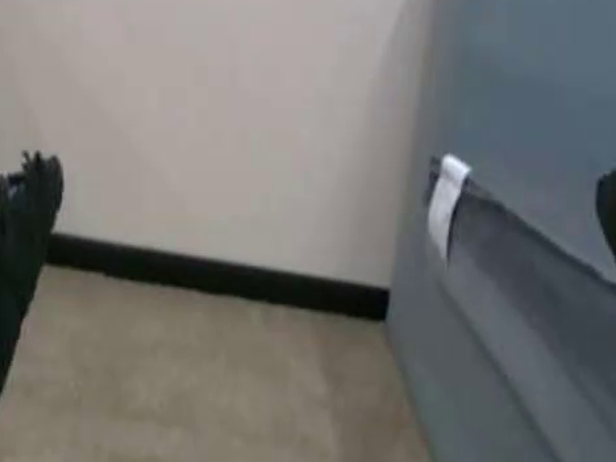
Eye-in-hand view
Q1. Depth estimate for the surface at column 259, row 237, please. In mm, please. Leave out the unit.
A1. 1150

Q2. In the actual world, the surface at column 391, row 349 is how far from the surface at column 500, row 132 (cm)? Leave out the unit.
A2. 33.7

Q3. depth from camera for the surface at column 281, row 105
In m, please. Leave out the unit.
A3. 1.106

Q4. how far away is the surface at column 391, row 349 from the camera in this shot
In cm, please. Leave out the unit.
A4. 112.3

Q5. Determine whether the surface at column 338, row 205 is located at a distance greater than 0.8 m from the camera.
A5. yes

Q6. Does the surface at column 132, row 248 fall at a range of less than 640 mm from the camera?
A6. no

